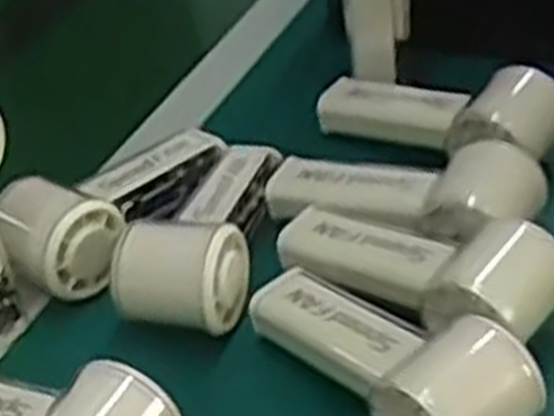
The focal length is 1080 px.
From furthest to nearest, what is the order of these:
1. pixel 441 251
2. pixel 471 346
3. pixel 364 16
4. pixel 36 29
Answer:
pixel 36 29, pixel 364 16, pixel 441 251, pixel 471 346

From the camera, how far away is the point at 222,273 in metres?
0.554

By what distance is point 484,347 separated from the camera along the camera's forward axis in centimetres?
44.4

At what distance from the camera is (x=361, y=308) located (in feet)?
1.727

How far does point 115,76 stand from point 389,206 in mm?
1133

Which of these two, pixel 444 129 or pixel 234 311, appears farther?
pixel 444 129

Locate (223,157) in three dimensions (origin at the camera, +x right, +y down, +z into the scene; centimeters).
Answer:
(-3.3, -3.1, 66.5)

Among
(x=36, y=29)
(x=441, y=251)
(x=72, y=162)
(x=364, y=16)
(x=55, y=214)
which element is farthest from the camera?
(x=72, y=162)

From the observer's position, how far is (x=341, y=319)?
522mm

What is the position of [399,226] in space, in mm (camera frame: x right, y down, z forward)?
(67, 10, 592)

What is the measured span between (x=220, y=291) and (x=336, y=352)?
75mm

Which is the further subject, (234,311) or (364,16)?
(364,16)

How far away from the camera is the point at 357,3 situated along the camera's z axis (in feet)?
2.346

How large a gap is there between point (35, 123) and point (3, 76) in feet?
0.322

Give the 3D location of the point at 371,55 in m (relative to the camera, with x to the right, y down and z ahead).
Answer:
(0.064, -0.103, 0.739)

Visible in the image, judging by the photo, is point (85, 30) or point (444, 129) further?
point (85, 30)

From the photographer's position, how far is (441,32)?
86.5 cm

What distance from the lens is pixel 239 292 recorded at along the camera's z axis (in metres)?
0.562

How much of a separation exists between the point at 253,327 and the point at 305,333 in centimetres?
3.9

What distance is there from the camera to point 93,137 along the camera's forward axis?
5.694 ft

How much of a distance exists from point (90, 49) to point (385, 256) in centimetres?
113.9

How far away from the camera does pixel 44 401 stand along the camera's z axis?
0.490m

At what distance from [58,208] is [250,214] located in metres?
0.112
